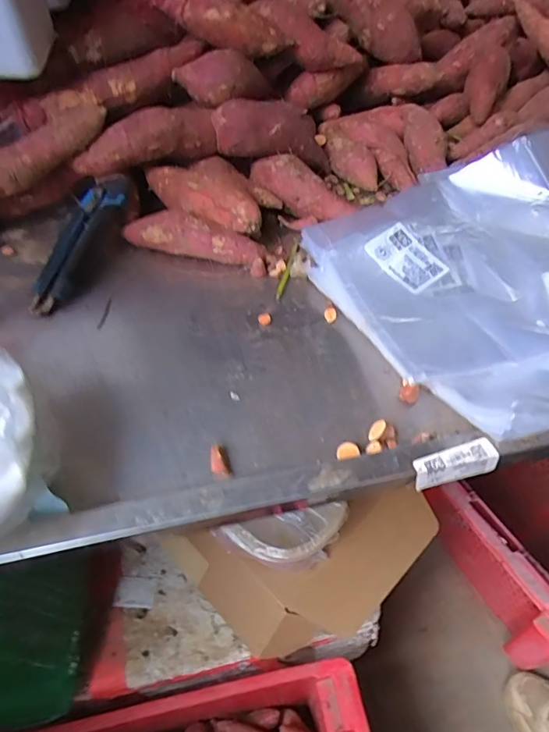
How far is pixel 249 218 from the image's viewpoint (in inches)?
16.33

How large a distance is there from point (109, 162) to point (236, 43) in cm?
17.2

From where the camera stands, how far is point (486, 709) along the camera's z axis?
2.738 ft

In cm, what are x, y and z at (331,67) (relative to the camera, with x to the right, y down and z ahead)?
(6.3, -33.2, 53.2)

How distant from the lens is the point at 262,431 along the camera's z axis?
12.30 inches

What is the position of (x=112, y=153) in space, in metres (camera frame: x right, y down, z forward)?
(-0.154, -0.202, 0.455)

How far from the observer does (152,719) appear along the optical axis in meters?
0.623

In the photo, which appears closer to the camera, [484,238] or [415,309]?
[415,309]

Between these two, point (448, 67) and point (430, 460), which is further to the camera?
point (448, 67)

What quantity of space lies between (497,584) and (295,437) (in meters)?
0.772

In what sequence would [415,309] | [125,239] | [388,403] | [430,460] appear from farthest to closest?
1. [125,239]
2. [415,309]
3. [388,403]
4. [430,460]

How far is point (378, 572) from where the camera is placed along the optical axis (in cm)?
61.0

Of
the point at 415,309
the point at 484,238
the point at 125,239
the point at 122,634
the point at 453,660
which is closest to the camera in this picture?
the point at 415,309

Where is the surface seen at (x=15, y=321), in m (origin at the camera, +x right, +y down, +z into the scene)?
(-0.220, -0.038, 0.405)

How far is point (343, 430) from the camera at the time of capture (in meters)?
0.312

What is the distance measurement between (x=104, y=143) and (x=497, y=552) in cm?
74.6

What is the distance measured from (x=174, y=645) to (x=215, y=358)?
48.2 cm

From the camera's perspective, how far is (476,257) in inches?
15.30

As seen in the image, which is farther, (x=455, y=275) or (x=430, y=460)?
(x=455, y=275)

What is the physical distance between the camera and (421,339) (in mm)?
326

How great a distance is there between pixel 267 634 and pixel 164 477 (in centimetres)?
39.9

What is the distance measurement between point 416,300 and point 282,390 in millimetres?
128

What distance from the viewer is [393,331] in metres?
0.331
